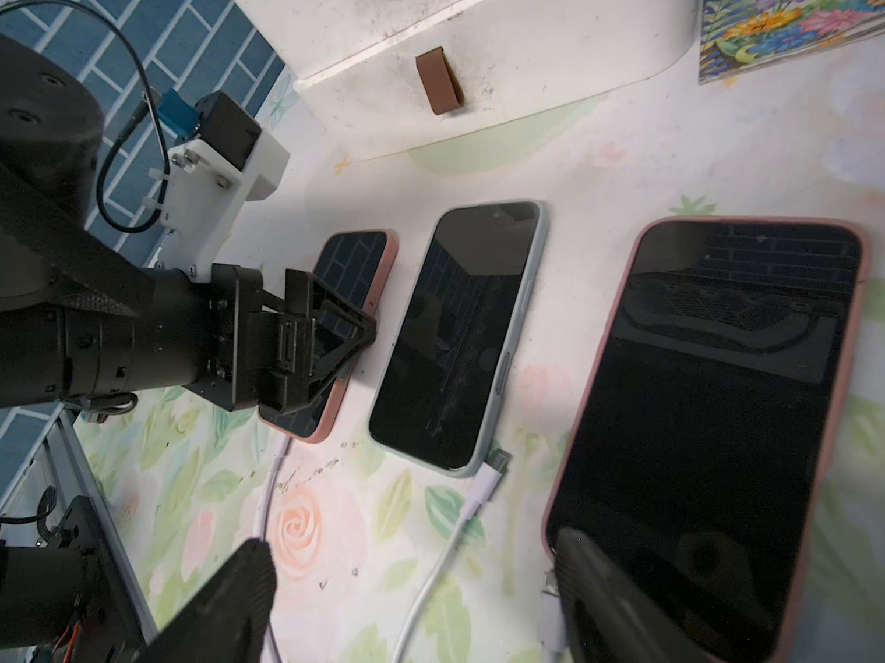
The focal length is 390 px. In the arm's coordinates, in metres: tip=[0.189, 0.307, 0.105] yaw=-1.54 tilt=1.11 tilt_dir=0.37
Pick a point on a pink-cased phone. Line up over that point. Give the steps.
Pink-cased phone: at (843, 373)
Spot straight below the gripper: (533, 566)
Error right in the image ≈ 0.114 m
Error up in the image ≈ 0.051 m
Image right, in the arm's axes = (cos(yaw), sin(yaw)) = (cos(-1.54), sin(-1.54)) = (0.031, -1.000)
Image up, in the arm's axes = (-sin(yaw), cos(yaw)) = (1.000, 0.031)
Move = error right * image right + error up * image up = 0.114 * (0.031, -1.000) + 0.051 * (1.000, 0.031) = (0.055, -0.112) m
Target = tip + move = (0.189, 0.307) + (0.055, -0.112) = (0.244, 0.195) m
Distance to move = sqrt(0.055^2 + (-0.112)^2) = 0.125 m
Lined up already (within 0.02 m)? 0.125 >= 0.02, so no
